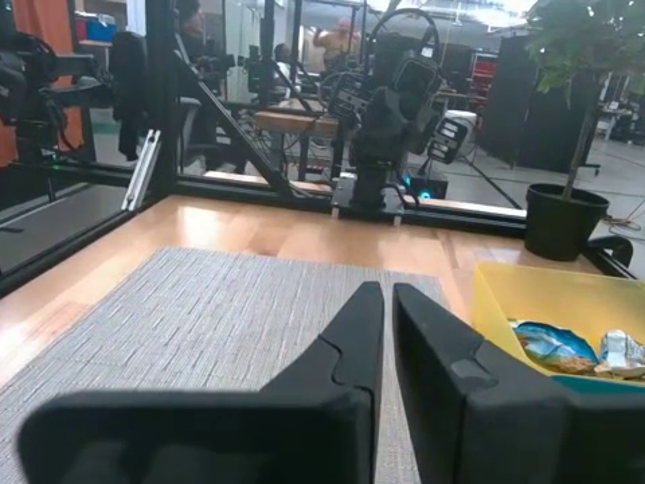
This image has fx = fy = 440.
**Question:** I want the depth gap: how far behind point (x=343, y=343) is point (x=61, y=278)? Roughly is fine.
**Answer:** 0.40 m

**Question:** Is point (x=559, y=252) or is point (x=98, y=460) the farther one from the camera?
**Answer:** point (x=559, y=252)

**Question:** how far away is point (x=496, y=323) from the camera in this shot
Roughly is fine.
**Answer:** 0.39 m

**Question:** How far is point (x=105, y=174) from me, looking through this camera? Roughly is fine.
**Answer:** 0.79 m

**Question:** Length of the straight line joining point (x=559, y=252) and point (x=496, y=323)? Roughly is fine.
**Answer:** 0.34 m

